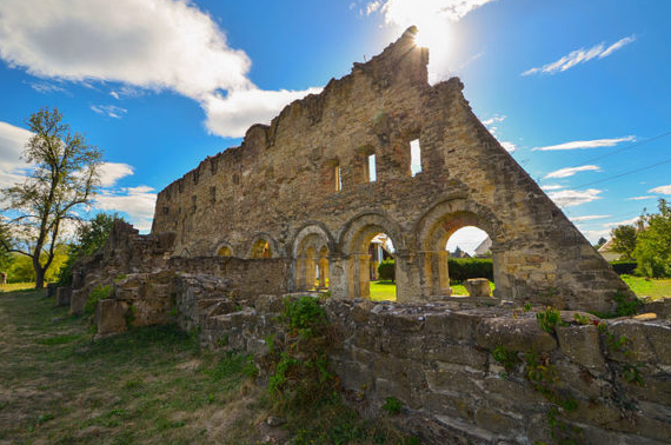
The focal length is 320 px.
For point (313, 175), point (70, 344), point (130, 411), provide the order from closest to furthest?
point (130, 411)
point (70, 344)
point (313, 175)

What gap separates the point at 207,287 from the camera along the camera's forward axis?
6871mm

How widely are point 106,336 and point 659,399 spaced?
25.4 ft

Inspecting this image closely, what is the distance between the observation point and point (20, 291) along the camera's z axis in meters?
19.1

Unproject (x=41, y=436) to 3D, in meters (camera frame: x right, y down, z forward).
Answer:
(-2.84, 2.06, 3.02)

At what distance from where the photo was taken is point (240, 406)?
3.57 meters

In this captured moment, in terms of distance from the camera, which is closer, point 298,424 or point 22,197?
point 298,424

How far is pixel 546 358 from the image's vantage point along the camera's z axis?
7.38ft

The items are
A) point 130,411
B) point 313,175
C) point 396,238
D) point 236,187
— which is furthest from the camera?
point 236,187

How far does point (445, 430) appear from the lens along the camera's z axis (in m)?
2.63

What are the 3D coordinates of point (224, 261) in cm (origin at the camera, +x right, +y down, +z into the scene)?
(-379, 133, 1069)

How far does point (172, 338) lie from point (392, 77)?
1066 cm

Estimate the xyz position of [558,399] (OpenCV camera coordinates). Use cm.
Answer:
(147, 117, 217)

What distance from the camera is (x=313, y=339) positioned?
3563mm

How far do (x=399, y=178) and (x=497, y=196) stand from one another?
3235mm

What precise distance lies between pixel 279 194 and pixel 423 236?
8.06 meters

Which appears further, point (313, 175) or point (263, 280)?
point (313, 175)

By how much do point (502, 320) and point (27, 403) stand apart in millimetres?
5245

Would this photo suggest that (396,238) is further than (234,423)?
Yes

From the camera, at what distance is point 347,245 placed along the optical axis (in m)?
12.2

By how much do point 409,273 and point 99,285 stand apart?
30.7ft

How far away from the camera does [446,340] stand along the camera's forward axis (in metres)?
2.76

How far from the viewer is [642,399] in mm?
1949
